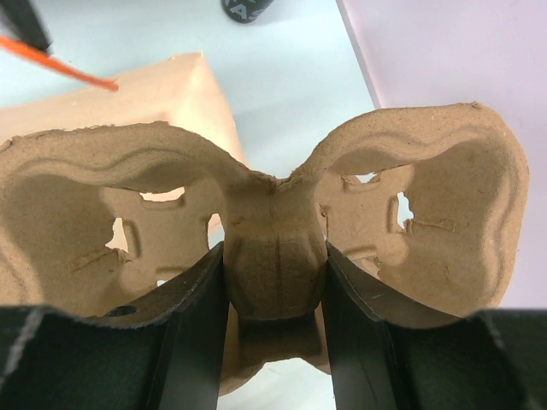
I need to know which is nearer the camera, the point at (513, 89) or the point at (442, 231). The point at (442, 231).
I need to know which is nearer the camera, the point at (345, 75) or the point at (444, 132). The point at (444, 132).
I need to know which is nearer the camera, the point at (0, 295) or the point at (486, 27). The point at (0, 295).
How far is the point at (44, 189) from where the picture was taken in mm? 123 millimeters.
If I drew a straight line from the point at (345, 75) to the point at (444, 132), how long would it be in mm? 569 millimeters.
